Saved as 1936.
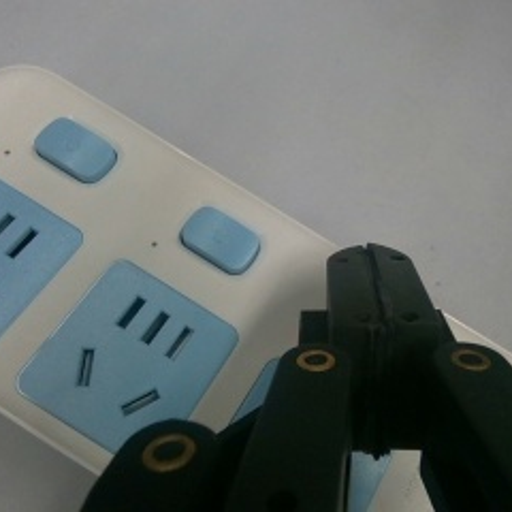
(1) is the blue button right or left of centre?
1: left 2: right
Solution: 1
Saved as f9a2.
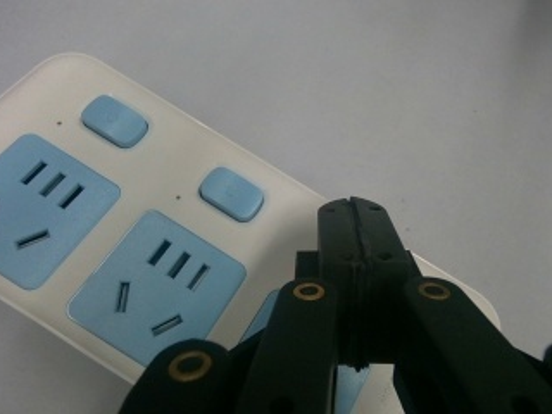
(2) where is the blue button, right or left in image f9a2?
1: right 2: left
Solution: 2
